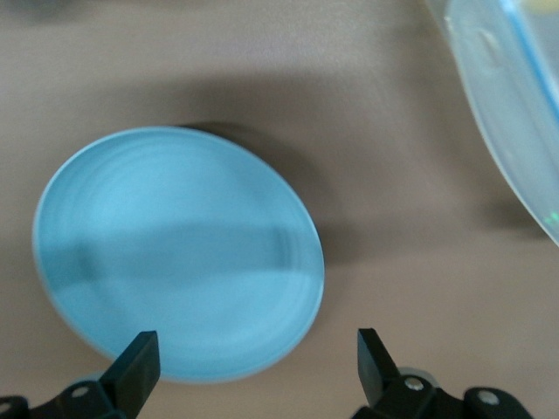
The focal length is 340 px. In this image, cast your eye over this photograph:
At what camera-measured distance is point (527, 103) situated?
0.202 meters

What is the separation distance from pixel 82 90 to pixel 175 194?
0.287 ft

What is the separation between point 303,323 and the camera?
10.25 inches

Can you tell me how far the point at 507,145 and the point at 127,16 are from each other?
0.808 ft

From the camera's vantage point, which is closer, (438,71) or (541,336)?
(438,71)

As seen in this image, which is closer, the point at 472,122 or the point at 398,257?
the point at 472,122

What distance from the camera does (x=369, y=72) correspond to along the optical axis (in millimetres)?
202

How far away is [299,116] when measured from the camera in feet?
0.709

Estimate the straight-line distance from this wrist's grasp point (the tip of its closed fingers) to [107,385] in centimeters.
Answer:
7.0

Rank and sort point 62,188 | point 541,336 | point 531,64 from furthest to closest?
point 541,336 → point 62,188 → point 531,64

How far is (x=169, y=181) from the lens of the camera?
235mm

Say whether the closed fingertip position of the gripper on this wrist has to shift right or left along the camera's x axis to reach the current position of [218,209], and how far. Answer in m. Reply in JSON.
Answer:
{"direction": "left", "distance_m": 0.034}

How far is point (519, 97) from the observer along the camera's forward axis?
20.2 centimetres

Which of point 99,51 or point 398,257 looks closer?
point 99,51

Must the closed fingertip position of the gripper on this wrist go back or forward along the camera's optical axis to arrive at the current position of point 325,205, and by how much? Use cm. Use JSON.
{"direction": "forward", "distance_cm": 7.5}

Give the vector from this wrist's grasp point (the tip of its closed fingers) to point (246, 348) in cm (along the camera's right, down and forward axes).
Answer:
(-1.8, 5.4, 11.5)

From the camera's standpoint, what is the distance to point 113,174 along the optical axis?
234mm

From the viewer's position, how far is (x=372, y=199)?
23.5cm

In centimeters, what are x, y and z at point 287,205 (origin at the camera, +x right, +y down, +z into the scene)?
(0.4, -0.4, 23.4)

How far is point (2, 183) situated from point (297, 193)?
21.3 centimetres

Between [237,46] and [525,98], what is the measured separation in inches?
6.92

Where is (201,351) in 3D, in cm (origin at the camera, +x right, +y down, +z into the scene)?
(-6.7, 11.8, 28.2)

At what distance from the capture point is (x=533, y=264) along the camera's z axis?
0.245 metres

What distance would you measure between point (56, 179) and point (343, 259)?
210 millimetres

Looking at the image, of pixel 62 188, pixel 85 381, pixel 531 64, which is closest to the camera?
pixel 85 381

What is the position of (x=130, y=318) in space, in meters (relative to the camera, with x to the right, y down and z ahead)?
(-0.124, 0.088, 0.276)

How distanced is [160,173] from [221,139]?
0.051 metres
